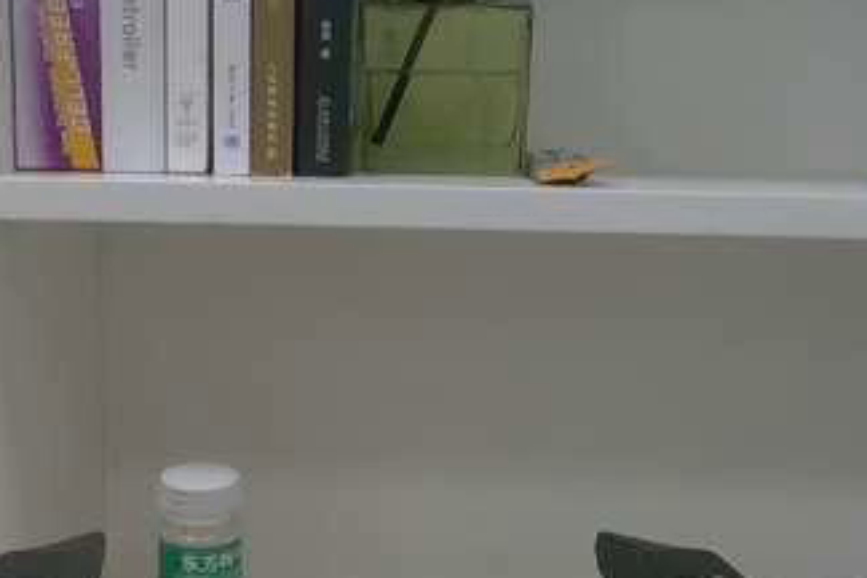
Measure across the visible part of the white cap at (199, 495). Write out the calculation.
True size ≈ 3.9 cm
Opposite edges: (159, 495), (242, 495)
Size in the image = 242 − 159 = 83 px
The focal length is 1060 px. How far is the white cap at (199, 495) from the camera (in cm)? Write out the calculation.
Depth = focal length × true size ÷ size in the image = 1060 × 3.9 ÷ 83 = 49.8 cm
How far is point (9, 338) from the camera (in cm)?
51.2
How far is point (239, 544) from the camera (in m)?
0.511
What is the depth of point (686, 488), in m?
0.715
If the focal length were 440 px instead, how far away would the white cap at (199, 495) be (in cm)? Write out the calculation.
Depth = focal length × true size ÷ size in the image = 440 × 3.9 ÷ 83 = 20.7 cm
